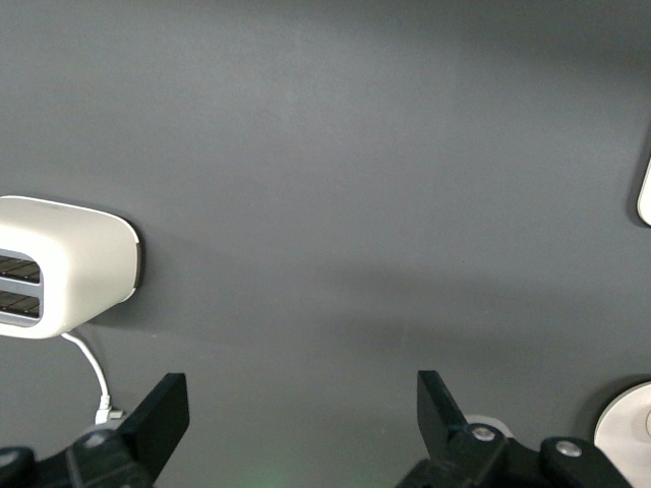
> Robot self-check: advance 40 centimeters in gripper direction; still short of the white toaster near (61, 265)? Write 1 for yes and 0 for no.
0
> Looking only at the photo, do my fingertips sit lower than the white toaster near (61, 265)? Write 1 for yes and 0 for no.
1
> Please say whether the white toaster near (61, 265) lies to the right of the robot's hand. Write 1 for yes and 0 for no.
0
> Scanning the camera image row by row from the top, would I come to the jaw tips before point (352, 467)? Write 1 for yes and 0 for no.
1
